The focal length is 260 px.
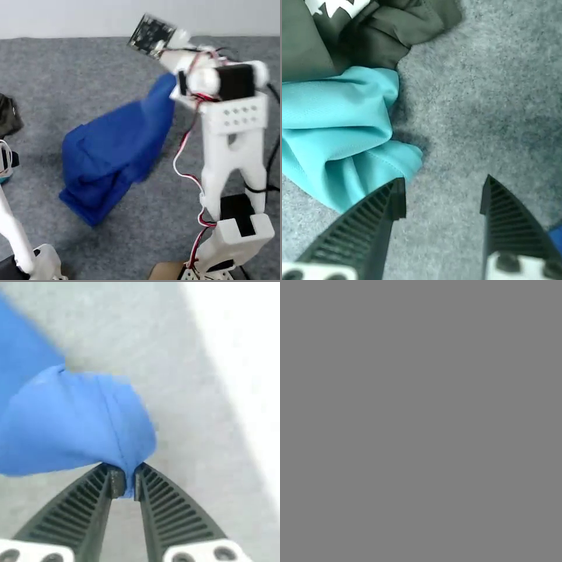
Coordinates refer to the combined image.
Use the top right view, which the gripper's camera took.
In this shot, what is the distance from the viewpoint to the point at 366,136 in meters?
0.170

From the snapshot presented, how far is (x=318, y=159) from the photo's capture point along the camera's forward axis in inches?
6.01

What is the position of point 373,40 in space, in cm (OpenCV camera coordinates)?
(-3.5, -7.2, 19.1)

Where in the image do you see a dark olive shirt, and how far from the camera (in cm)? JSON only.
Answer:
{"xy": [310, 34], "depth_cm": 15.0}

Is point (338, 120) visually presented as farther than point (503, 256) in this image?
Yes

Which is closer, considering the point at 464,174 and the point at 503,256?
the point at 503,256

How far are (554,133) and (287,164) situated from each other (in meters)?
0.188

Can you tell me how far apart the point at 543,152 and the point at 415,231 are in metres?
0.112

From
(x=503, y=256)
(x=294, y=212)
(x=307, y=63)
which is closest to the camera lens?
(x=503, y=256)

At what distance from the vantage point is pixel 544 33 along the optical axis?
7.53 inches

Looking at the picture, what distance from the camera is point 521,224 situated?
95mm

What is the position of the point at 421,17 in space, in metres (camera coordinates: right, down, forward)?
(-0.001, -0.083, 0.179)

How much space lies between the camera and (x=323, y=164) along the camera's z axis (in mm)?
150

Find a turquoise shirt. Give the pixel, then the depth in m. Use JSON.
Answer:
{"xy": [322, 136], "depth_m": 0.163}

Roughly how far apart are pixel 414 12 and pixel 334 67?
6.9cm

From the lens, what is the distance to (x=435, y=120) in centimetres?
20.0

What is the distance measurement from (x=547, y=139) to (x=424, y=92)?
0.096 m

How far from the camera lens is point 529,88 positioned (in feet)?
0.632

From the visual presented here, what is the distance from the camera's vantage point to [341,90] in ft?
0.553
